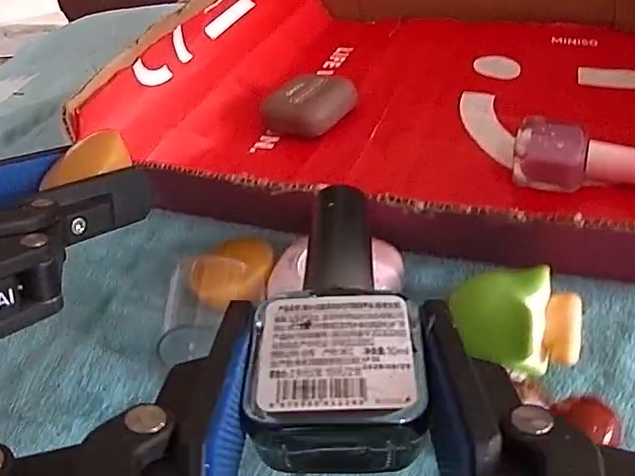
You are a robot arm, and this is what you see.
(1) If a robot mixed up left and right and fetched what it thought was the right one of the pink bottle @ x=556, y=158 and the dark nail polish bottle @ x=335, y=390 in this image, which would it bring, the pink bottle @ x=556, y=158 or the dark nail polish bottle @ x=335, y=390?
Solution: the dark nail polish bottle
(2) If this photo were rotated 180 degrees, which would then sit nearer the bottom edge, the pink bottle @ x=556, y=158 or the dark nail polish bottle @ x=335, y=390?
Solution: the pink bottle
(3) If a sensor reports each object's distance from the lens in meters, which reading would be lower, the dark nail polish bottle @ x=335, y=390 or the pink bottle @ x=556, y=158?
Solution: the dark nail polish bottle
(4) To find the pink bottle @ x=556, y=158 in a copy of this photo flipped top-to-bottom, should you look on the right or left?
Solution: right
